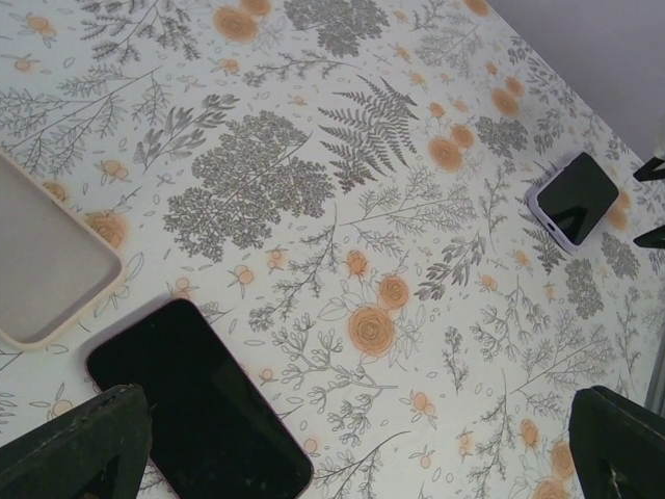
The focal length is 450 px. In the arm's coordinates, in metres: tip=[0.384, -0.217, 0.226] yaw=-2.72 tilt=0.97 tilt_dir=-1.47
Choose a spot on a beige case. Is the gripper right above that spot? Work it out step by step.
Beige case: pixel (5, 250)
Spot straight below the gripper: (215, 451)
Offset right in the image ≈ -0.137 m
Offset up in the image ≈ 0.107 m
Image right, in the arm's axes = (cos(yaw), sin(yaw)) = (cos(-2.72), sin(-2.72)) = (-0.912, -0.409)
Image up, in the arm's axes = (-sin(yaw), cos(yaw)) = (0.409, -0.912)
Move = offset right × image right + offset up × image up = -0.137 × (-0.912, -0.409) + 0.107 × (0.409, -0.912) = (0.169, -0.042) m
New position = tip + move = (0.384, -0.217) + (0.169, -0.042) = (0.553, -0.259) m
Distance to move = √(0.169² + (-0.042)²) = 0.174 m
Lined up (within 0.02 m)? 0.174 ≥ 0.02, so no
